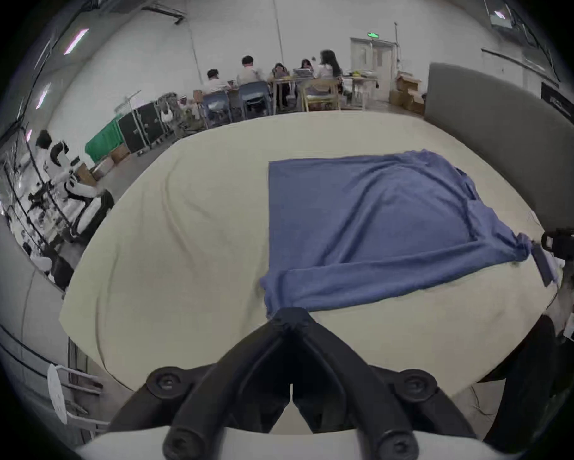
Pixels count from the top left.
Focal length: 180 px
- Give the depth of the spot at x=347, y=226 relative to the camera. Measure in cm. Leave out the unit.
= 34.4
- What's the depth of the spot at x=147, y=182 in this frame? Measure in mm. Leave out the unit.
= 703
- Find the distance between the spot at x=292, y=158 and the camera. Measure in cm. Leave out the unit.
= 58.2
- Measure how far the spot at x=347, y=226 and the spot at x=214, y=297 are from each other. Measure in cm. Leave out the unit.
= 28.1
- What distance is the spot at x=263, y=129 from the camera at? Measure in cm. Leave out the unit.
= 89.1
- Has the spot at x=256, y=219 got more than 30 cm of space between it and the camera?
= yes
